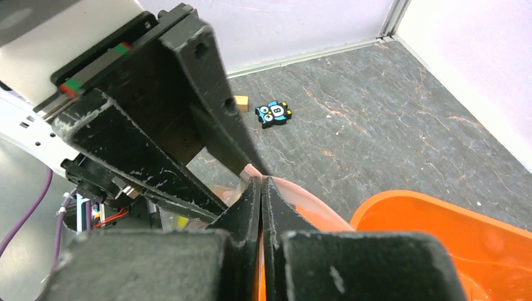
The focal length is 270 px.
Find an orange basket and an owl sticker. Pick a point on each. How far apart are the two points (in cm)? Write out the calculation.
Orange basket: pixel (488, 246), depth: about 33.2 cm
Owl sticker: pixel (274, 113), depth: about 57.0 cm
Gap in the image plane: about 32.3 cm
Depth gap = 57.0 - 33.2 = 23.8 cm
Distance = sqrt(gap in the image plane^2 + depth gap^2) = sqrt(32.3^2 + 23.8^2) = 40.1 cm
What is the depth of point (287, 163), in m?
0.527
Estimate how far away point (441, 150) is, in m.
0.557
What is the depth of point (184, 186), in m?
0.134
